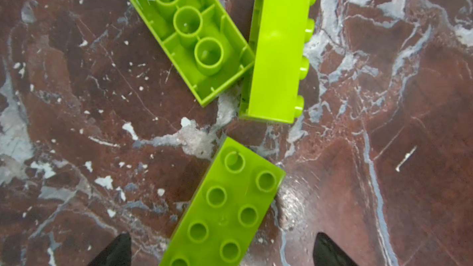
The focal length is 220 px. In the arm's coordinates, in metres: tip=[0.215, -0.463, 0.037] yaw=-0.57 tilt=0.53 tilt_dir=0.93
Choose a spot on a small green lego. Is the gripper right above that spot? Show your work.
Small green lego: at (281, 28)
Where the gripper would land: (219, 243)
Offset right in the image ~ 0.025 m
Offset up in the image ~ 0.085 m
Image right, in the arm's axes = (cos(yaw), sin(yaw)) = (cos(-0.57), sin(-0.57)) = (0.842, -0.540)
Image up, in the arm's axes = (-sin(yaw), cos(yaw)) = (0.540, 0.842)
Move = offset right * image right + offset up * image up = 0.025 * (0.842, -0.540) + 0.085 * (0.540, 0.842) = (0.067, 0.058) m
Goal = tip + move = (0.215, -0.463) + (0.067, 0.058) = (0.282, -0.405) m
Distance to move = sqrt(0.067**2 + 0.058**2) = 0.089 m
Lined up (within 0.02 m)? 0.089 >= 0.02, so no
